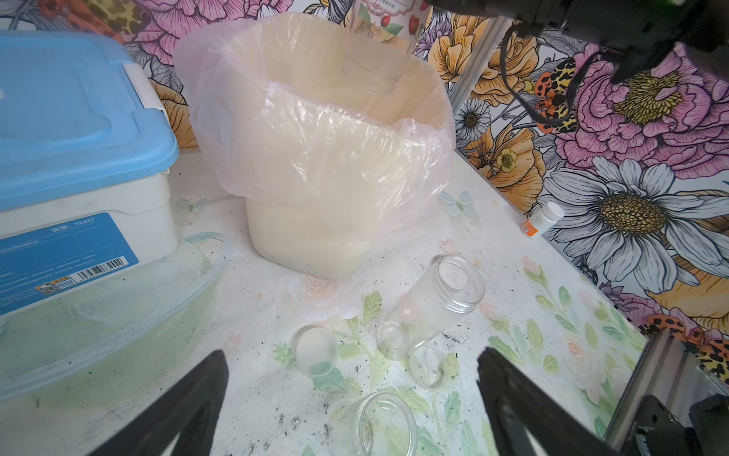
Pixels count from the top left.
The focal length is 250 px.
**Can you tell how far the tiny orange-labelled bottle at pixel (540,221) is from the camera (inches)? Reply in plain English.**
About 23.3 in.

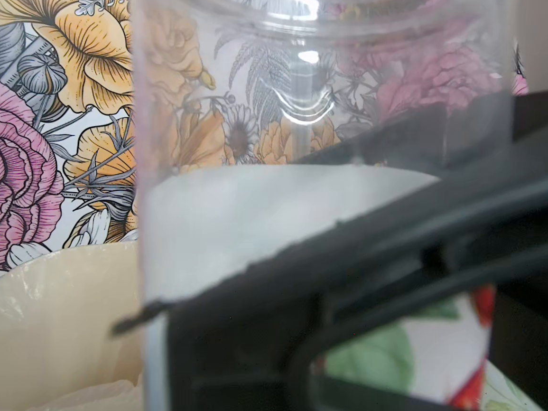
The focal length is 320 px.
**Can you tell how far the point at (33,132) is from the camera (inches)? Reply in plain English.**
About 18.9 in.

